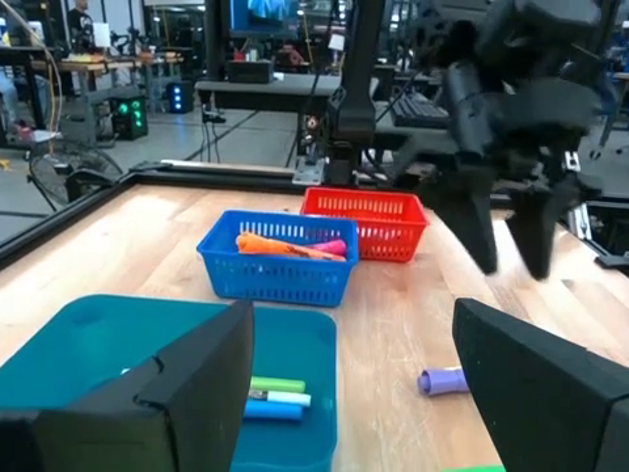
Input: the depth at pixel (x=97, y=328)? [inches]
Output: Roughly 11.7 in
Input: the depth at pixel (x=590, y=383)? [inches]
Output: Roughly 2.5 in
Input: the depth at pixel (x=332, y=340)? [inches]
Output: Roughly 11.4 in
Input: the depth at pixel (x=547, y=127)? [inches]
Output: Roughly 12.0 in
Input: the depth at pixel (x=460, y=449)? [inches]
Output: Roughly 10.8 in
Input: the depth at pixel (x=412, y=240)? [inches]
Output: Roughly 19.6 in
